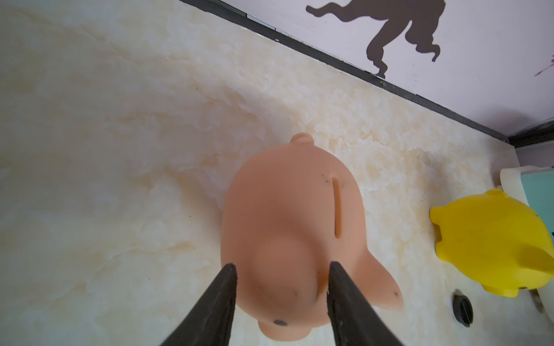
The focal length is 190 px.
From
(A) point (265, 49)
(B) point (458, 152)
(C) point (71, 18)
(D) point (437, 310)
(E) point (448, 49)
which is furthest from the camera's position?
(B) point (458, 152)

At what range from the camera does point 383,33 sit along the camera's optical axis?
0.967 feet

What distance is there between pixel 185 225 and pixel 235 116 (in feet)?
0.36

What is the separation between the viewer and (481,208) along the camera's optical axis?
25.5 centimetres

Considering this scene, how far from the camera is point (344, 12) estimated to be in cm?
26.8

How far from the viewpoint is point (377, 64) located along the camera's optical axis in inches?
13.43

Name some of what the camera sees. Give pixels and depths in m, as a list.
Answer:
- peach-pink piggy bank (288, 215): 0.097 m

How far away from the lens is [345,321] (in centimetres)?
7.1

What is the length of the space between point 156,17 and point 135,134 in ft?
0.39

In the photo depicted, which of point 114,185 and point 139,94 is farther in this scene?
point 139,94

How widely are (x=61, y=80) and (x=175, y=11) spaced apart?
4.70 inches

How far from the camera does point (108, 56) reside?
167 millimetres

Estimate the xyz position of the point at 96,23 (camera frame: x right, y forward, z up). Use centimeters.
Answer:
(-15.9, 16.8, 11.6)

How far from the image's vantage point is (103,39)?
16.8 centimetres

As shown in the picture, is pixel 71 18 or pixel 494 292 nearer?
pixel 71 18

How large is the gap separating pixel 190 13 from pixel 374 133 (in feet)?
0.91

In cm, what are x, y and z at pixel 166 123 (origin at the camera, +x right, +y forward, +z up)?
(-10.1, 17.4, 3.6)

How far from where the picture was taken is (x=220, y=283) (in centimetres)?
7.9
